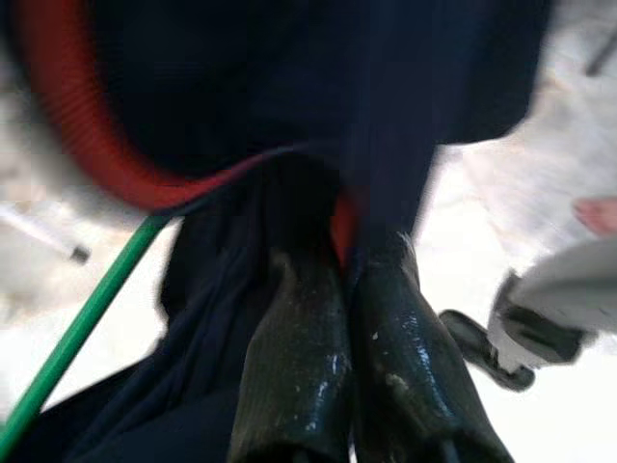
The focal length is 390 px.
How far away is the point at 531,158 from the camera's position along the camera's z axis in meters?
0.906

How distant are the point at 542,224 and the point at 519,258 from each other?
102mm

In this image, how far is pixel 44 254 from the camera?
0.906m

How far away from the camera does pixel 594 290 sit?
0.319 m

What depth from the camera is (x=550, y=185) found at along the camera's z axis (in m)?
0.880

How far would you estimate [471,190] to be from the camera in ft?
2.907

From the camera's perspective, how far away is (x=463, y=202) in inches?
34.53

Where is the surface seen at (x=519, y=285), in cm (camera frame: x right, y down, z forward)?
(22.6, 5.7, 42.0)

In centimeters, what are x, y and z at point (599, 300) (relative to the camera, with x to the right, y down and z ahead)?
(23.7, 5.5, 31.7)

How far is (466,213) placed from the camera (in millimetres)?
866

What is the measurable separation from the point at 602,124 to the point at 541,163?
0.618 ft

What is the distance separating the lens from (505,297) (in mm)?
443

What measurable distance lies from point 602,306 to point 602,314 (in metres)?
0.012

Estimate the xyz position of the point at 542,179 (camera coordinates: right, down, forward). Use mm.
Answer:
(530, -124, 886)

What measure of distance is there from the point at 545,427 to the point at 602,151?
2.085 feet

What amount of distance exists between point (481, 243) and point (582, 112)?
0.443 meters

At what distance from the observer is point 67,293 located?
869mm

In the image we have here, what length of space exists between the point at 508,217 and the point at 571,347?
1.720 ft
